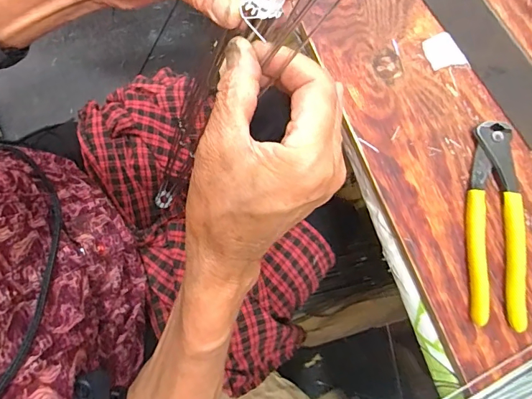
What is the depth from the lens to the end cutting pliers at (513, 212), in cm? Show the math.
Edges: (483, 121), (487, 323)
Real size across the view ≈ 16.8 cm
Size in pixels = √((487 - 483)² + (323 - 121)²) = 202 px
Focal length ≈ 410 px
Distance from the camera = focal length · real size / size in pixels = 410 · 16.8 / 202 = 34.1 cm
